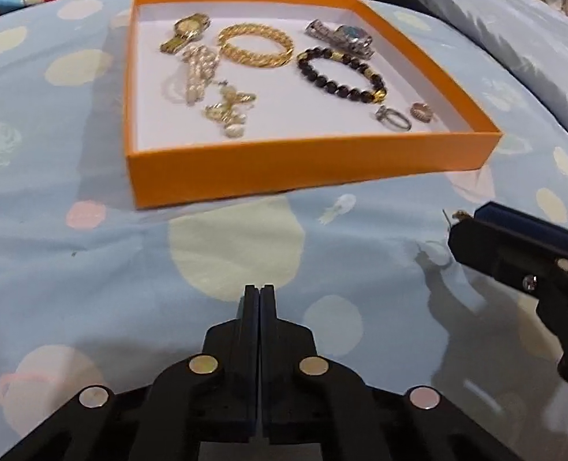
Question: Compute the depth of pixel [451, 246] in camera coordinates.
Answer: 0.128 m

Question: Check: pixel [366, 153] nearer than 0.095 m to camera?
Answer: no

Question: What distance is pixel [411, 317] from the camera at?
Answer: 0.141 m

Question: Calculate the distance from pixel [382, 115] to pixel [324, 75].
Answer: 0.048 m

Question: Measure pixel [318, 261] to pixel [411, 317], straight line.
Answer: 0.047 m

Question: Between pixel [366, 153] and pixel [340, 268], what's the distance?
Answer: 0.053 m

